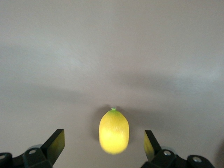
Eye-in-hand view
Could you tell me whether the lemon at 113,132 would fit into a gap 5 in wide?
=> yes
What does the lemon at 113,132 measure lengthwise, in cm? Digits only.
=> 9.1
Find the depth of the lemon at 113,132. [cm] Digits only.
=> 25.9
